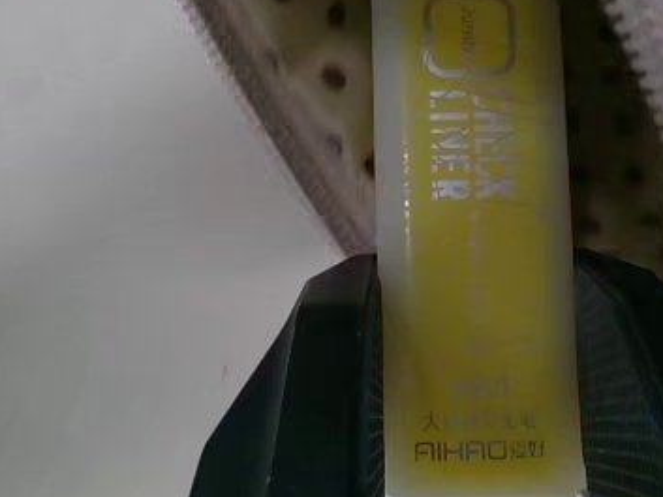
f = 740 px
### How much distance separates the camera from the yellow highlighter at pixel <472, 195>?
The depth is 3.4 inches.

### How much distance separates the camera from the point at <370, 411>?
The depth is 2.9 inches.

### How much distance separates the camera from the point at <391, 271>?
The depth is 3.5 inches.

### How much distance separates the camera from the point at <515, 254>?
The depth is 3.4 inches.

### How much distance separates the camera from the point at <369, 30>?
The depth is 4.3 inches.

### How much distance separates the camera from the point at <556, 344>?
The depth is 3.4 inches.

